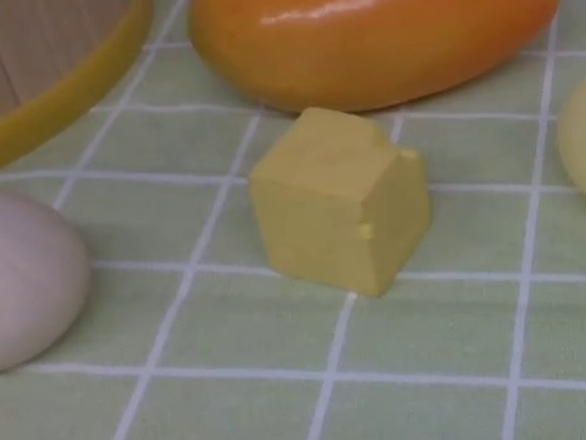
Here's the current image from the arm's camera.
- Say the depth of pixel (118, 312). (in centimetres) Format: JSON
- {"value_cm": 33.2}
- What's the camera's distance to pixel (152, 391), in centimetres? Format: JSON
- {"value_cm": 30.6}
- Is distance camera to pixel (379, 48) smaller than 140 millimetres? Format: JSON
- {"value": false}
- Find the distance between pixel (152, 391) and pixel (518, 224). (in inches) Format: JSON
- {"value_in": 4.5}
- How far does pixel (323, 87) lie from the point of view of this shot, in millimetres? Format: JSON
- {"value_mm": 370}
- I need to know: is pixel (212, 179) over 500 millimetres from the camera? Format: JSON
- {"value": false}
